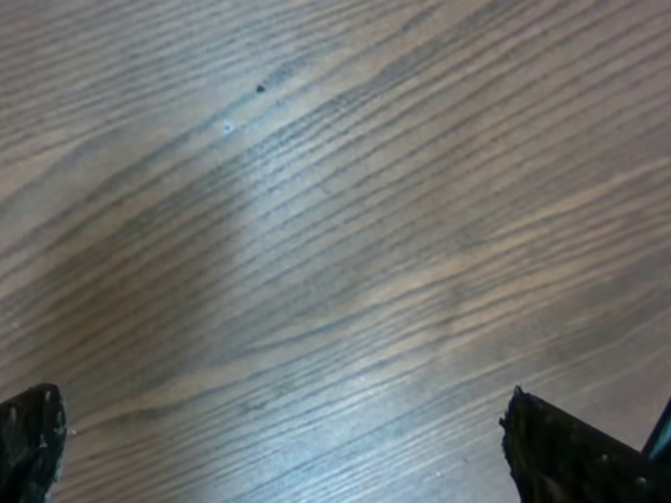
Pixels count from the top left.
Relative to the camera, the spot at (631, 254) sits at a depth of 27.8 centimetres.
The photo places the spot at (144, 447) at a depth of 21.8 centimetres.
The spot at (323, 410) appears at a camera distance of 24.0 centimetres.
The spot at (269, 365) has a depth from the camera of 23.0 centimetres.
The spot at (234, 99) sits 21.0 centimetres from the camera.
